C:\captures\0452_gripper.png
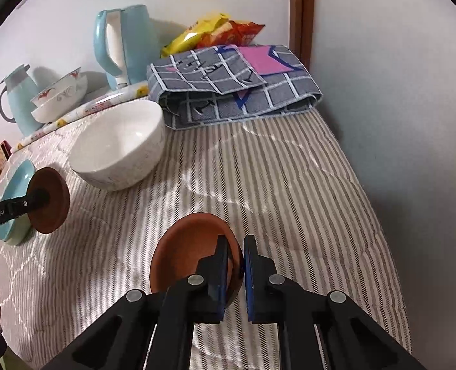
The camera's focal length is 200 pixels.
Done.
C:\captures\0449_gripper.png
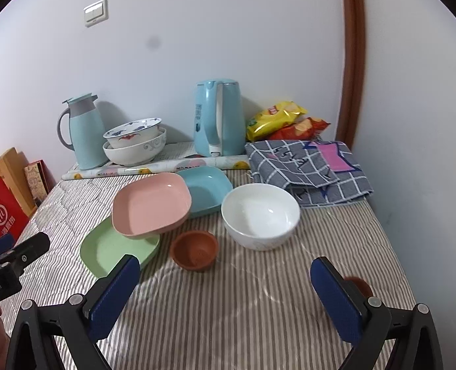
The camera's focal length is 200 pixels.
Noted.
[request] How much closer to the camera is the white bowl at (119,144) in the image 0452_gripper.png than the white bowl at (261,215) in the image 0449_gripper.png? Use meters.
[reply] 0.116m.
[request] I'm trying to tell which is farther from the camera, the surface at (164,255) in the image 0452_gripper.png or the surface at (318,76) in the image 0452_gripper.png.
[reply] The surface at (318,76) in the image 0452_gripper.png.
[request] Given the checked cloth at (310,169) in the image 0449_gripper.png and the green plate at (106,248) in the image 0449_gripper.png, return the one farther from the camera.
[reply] The checked cloth.
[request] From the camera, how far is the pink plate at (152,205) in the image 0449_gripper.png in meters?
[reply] 0.353m.
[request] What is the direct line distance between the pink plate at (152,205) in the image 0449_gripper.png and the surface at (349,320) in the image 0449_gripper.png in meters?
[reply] 0.350m.
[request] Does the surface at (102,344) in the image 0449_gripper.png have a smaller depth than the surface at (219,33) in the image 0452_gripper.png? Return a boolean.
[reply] True
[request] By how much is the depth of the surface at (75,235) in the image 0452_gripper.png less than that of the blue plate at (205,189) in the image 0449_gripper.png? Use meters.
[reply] 0.255m.
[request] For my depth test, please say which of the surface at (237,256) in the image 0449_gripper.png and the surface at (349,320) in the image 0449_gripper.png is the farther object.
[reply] The surface at (237,256) in the image 0449_gripper.png.
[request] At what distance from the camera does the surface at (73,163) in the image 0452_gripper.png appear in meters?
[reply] 0.167m.
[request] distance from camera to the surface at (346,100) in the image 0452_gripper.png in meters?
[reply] 0.347m.
